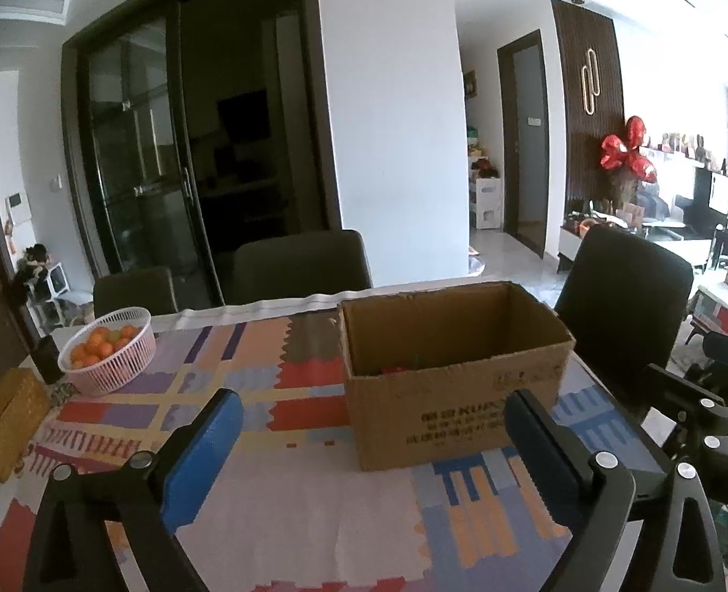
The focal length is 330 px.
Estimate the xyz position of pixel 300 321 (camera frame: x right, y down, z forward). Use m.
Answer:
(-0.133, 0.053, 0.678)

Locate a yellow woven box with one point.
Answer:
(4,427)

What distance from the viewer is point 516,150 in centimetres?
307.6

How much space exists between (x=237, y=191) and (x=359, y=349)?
57.84 inches

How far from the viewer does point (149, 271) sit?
0.810 metres

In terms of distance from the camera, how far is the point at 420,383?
277 mm

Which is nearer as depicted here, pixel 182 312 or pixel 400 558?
pixel 400 558

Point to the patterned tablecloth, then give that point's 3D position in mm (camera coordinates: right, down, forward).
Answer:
(291, 512), at (-81, 237, 298)

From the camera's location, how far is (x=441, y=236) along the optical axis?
5.010ft

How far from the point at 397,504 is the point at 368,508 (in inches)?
1.24

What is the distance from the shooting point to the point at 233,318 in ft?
2.350

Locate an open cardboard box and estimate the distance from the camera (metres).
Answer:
(458, 379), 0.279 metres

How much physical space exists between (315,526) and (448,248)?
4.702 feet

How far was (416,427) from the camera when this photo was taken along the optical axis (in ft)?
1.006

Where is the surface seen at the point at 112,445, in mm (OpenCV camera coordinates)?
(-406, 237, 372)

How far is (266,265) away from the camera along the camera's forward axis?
86.4 centimetres

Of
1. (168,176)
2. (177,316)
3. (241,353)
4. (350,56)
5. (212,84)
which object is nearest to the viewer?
(241,353)

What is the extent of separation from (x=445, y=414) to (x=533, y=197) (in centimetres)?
342.7

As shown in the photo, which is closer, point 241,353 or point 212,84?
point 241,353

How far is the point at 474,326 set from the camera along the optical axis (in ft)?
1.402
